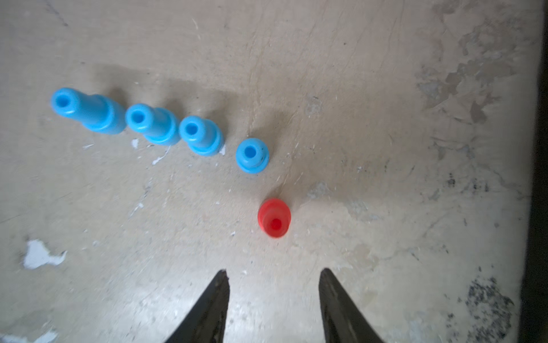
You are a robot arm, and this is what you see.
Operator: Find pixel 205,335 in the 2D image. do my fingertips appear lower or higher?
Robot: higher
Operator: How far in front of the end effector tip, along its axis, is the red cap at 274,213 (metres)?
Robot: 0.040
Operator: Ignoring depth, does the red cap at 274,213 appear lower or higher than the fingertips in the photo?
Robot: higher
